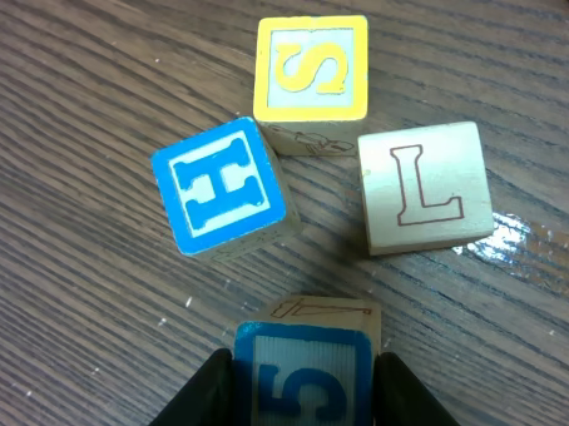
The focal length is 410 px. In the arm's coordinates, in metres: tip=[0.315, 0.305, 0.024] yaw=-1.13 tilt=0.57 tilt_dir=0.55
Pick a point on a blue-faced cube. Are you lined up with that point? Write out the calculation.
Blue-faced cube: pixel (308, 343)
Going straight down, the gripper lands at: (316, 373)
Error right in the picture ≈ 0.000 m
Error up in the picture ≈ 0.009 m
Picture right, in the arm's axes = (cos(yaw), sin(yaw)) = (cos(-1.13), sin(-1.13)) = (0.427, -0.904)
Picture up, in the arm's axes = (-sin(yaw), cos(yaw)) = (0.904, 0.427)
Move = error right × picture right + error up × picture up = 0.000 × (0.427, -0.904) + 0.009 × (0.904, 0.427) = (0.008, 0.004) m
Target = tip + move = (0.315, 0.305) + (0.008, 0.004) = (0.323, 0.309) m
Length of the move = √(0.008² + 0.004²) = 0.009 m
Lined up (within 0.02 m)? 0.009 < 0.02, so yes
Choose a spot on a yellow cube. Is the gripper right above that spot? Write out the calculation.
Yellow cube: pixel (311, 83)
Going straight down, the gripper lands at: (316, 373)
Error right in the picture ≈ -0.002 m
Error up in the picture ≈ 0.073 m
Picture right, in the arm's axes = (cos(yaw), sin(yaw)) = (cos(-1.13), sin(-1.13)) = (0.427, -0.904)
Picture up, in the arm's axes = (-sin(yaw), cos(yaw)) = (0.904, 0.427)
Move = error right × picture right + error up × picture up = -0.002 × (0.427, -0.904) + 0.073 × (0.904, 0.427) = (0.065, 0.033) m
Target = tip + move = (0.315, 0.305) + (0.065, 0.033) = (0.380, 0.338) m
Length of the move = √(0.065² + 0.033²) = 0.073 m
Lined up (within 0.02 m)? 0.073 ≥ 0.02, so no
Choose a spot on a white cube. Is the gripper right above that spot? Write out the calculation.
White cube: pixel (422, 164)
Going straight down, the gripper lands at: (316, 373)
Error right in the picture ≈ 0.026 m
Error up in the picture ≈ 0.050 m
Picture right, in the arm's axes = (cos(yaw), sin(yaw)) = (cos(-1.13), sin(-1.13)) = (0.427, -0.904)
Picture up, in the arm's axes = (-sin(yaw), cos(yaw)) = (0.904, 0.427)
Move = error right × picture right + error up × picture up = 0.026 × (0.427, -0.904) + 0.050 × (0.904, 0.427) = (0.056, -0.002) m
Target = tip + move = (0.315, 0.305) + (0.056, -0.002) = (0.371, 0.303) m
Length of the move = √(0.056² + (-0.002)²) = 0.056 m
Lined up (within 0.02 m)? 0.056 ≥ 0.02, so no
